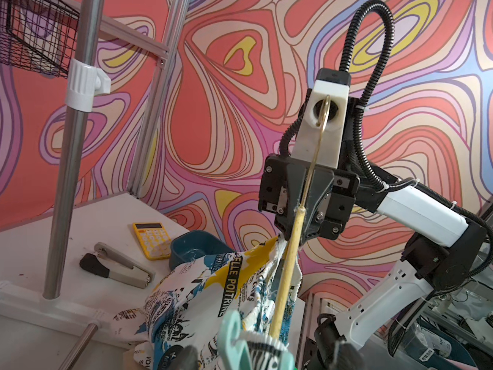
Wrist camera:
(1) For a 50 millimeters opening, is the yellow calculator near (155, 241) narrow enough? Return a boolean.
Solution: False
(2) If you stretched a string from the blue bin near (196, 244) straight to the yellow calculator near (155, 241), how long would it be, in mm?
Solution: Measured in 3D, the distance from the blue bin near (196, 244) to the yellow calculator near (155, 241) is 114 millimeters.
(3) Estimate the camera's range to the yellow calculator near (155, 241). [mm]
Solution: The camera is separated from the yellow calculator near (155, 241) by 734 millimeters.
